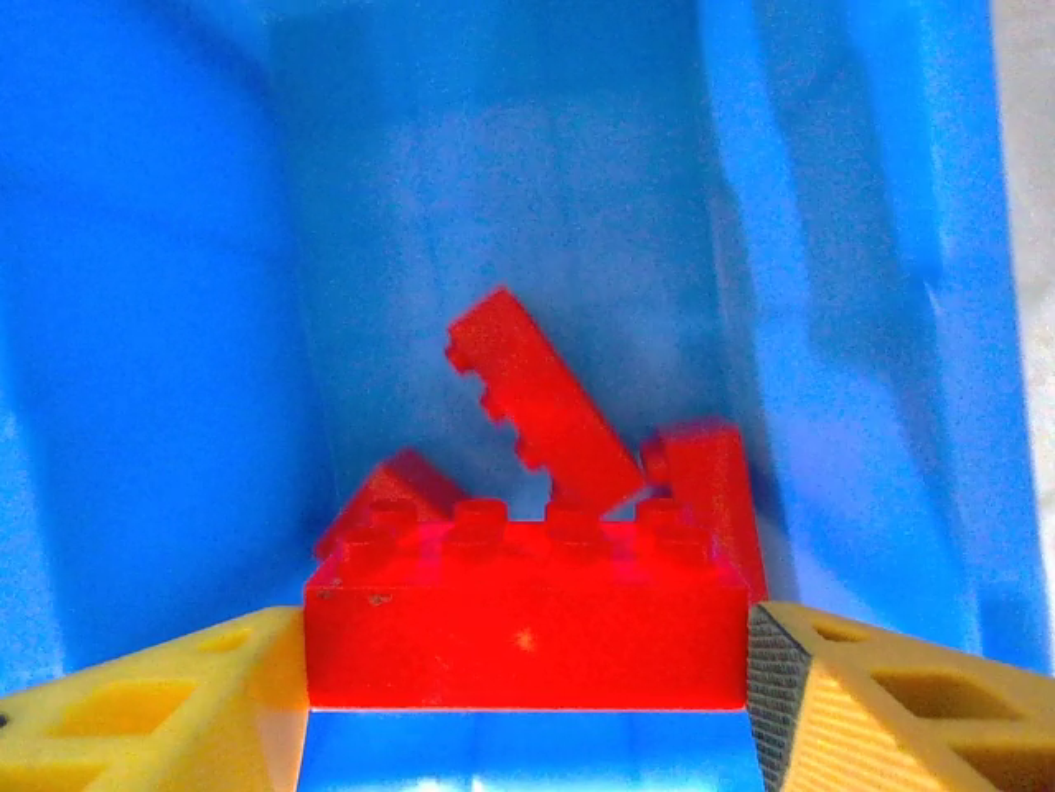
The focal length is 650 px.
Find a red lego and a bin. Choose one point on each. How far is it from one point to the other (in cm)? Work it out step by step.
Red lego: at (500, 345), depth ≈ 18.0 cm
Bin: at (737, 198), depth ≈ 17.9 cm
Offset across the image ≈ 7.8 cm
Depth offset = 18.0 - 17.9 = 0.1 cm
Total distance = √(offset across the image² + depth offset²) = √(7.8² + 0.1²) = 7.8 cm
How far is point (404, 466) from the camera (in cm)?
19.0
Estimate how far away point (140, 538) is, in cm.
13.1
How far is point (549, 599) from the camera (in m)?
0.090
